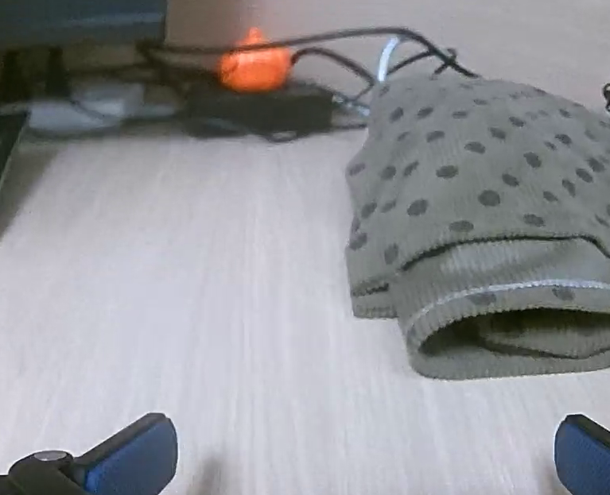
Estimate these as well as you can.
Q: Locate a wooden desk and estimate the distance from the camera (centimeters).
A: [124, 307], 25.0 cm
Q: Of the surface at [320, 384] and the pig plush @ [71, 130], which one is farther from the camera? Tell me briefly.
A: I don't see any pig plush in this image.
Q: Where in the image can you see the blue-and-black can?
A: I can't answer that: there isn't a blue-and-black can in the photo.
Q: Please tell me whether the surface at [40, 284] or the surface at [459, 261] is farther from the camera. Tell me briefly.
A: The surface at [40, 284] is farther.
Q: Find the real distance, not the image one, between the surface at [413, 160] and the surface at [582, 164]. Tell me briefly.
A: roughly 9.2 cm
